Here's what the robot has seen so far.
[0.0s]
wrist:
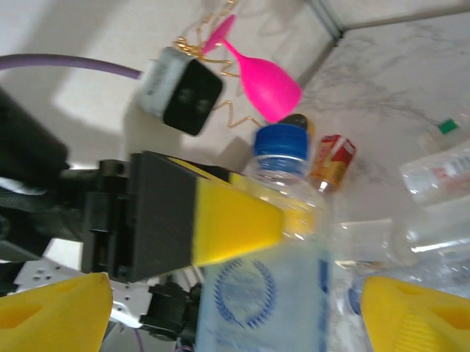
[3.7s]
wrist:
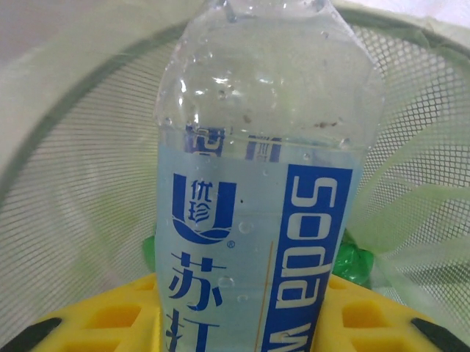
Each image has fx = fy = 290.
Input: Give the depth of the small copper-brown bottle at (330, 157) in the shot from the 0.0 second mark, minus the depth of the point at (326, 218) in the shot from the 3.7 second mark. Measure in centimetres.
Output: 43 cm
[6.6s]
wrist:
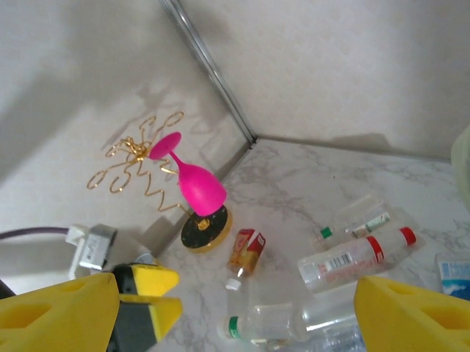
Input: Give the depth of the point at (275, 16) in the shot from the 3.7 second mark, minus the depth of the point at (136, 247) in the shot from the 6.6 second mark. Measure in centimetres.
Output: -78 cm
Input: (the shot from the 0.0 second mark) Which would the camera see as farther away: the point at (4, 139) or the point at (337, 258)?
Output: The point at (337, 258)
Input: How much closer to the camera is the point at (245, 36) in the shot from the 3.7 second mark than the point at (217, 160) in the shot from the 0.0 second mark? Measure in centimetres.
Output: 75 cm
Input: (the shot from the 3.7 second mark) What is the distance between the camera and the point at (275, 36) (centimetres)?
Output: Approx. 6 cm
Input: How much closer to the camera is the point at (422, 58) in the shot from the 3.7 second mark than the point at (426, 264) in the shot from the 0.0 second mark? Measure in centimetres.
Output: 19 cm
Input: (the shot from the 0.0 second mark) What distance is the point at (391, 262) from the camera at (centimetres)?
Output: Approx. 35 cm
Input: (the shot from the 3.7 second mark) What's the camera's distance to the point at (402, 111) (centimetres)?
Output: Approx. 17 cm
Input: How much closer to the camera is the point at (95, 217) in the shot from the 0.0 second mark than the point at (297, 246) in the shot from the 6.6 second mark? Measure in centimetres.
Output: 48 cm
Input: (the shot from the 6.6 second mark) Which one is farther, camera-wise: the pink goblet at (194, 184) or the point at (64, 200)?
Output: The point at (64, 200)
